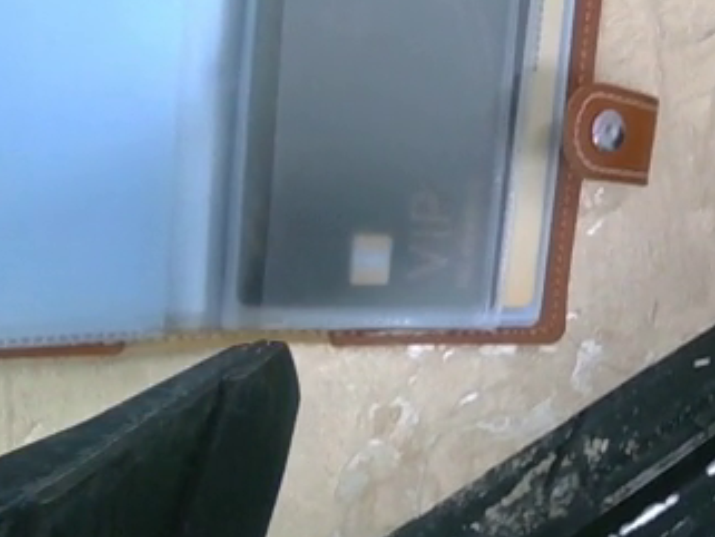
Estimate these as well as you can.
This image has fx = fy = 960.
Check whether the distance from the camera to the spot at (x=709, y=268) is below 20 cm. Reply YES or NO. NO
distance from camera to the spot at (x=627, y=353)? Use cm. Roughly 24.7 cm.
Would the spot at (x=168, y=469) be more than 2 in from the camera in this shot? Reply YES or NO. YES
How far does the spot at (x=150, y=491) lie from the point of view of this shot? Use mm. About 110 mm.
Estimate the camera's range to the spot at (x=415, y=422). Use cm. 23.6 cm from the camera.
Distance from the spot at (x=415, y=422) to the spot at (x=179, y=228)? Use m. I'd say 0.074 m.
